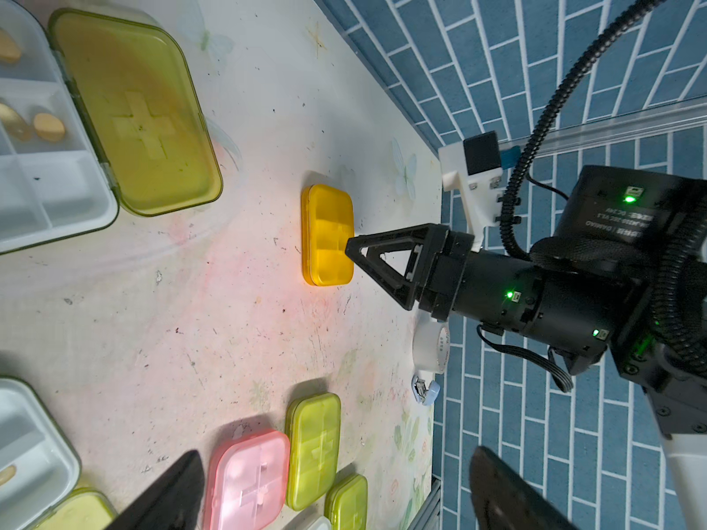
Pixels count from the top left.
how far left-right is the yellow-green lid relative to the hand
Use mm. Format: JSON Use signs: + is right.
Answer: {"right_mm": -123}
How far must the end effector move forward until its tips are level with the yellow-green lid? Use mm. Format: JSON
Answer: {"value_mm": 146}
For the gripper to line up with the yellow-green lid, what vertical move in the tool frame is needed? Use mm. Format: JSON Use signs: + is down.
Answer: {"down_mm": -93}
